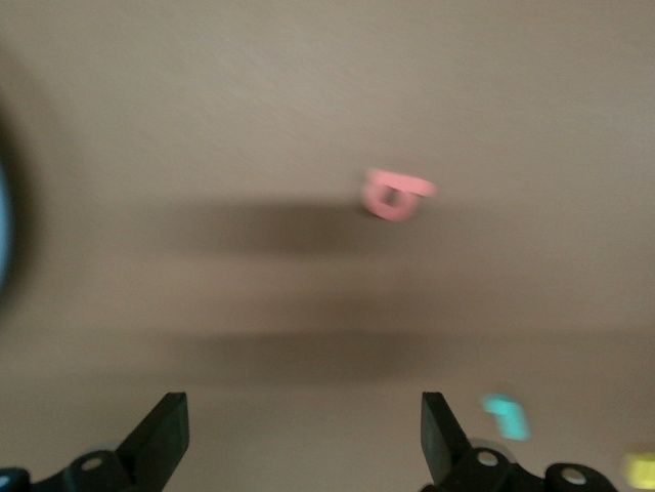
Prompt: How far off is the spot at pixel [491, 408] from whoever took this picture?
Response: 255 millimetres.

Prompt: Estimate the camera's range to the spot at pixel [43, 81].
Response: 193 millimetres.

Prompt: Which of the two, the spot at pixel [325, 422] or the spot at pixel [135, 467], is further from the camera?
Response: The spot at pixel [325, 422].

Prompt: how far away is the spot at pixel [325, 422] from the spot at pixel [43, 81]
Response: 244 millimetres.

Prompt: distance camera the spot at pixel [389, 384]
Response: 248 millimetres.

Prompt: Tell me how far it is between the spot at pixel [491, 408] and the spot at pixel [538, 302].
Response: 75 millimetres.

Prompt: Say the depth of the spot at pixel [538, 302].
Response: 242 millimetres.

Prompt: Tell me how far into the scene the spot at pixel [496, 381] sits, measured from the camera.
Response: 253 millimetres.

